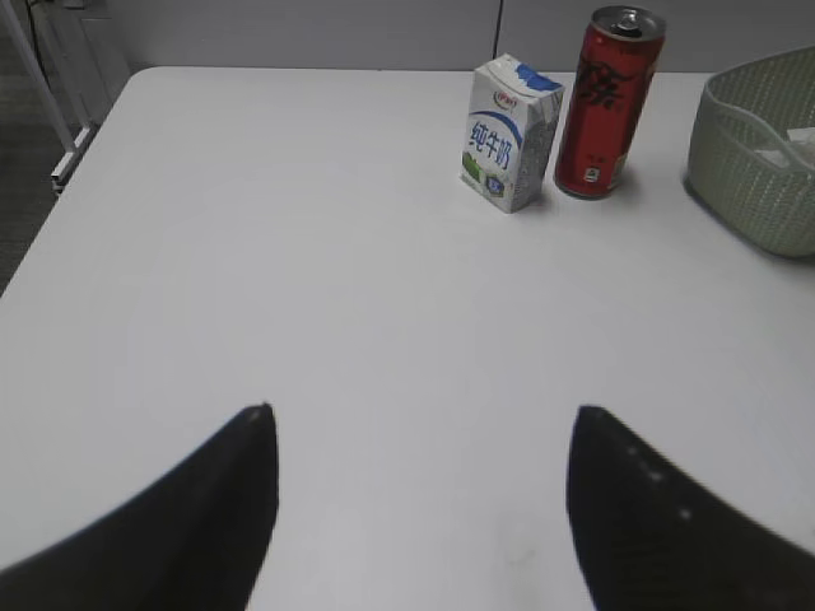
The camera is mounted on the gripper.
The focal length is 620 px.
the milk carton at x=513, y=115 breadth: 66 mm
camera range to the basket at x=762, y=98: 537 mm
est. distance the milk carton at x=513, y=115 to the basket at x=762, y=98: 244 mm
